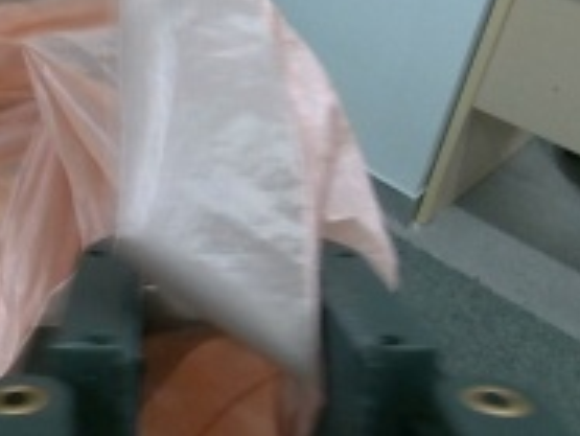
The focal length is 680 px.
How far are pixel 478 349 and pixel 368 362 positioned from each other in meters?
1.398

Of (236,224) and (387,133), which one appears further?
(387,133)

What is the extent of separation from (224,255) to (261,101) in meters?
0.038

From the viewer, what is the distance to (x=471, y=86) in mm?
1486

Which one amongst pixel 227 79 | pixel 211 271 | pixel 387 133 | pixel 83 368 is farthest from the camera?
pixel 387 133

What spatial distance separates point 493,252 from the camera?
166.4cm

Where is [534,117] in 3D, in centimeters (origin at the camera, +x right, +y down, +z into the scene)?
(46.6, -19.5, 146.0)

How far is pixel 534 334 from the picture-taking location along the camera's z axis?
58.25 inches

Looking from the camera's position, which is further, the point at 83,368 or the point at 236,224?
the point at 236,224

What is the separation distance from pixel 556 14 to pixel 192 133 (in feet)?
4.452

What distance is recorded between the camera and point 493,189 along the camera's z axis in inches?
73.53

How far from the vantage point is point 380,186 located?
5.603ft

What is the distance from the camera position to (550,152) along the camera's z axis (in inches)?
80.58

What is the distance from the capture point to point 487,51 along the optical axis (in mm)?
1439

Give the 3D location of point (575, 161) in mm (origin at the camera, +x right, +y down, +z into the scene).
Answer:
(751, -149, 2025)

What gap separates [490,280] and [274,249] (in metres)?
1.549

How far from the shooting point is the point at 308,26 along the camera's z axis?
1.634 metres

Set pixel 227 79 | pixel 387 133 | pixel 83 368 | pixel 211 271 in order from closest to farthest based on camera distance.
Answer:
1. pixel 83 368
2. pixel 211 271
3. pixel 227 79
4. pixel 387 133

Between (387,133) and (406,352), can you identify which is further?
(387,133)

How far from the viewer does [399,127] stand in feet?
5.287

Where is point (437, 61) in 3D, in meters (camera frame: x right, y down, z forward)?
(0.289, -0.318, 1.486)

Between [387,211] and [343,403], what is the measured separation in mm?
1644

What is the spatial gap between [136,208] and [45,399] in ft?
0.135
